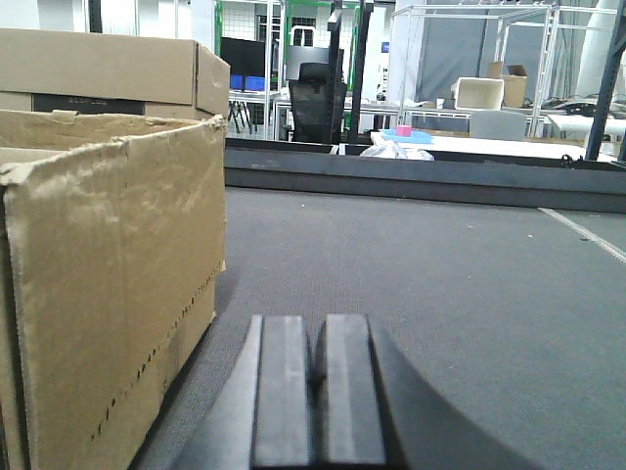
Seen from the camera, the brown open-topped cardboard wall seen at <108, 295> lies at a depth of 23.3 centimeters.
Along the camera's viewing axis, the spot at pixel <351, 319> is 10.5 centimeters out.
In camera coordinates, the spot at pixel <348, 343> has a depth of 9.7 centimeters.
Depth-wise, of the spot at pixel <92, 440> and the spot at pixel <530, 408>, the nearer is the spot at pixel <92, 440>.
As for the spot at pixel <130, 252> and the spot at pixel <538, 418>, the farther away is the spot at pixel <538, 418>.
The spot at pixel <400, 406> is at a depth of 7.8 centimeters.
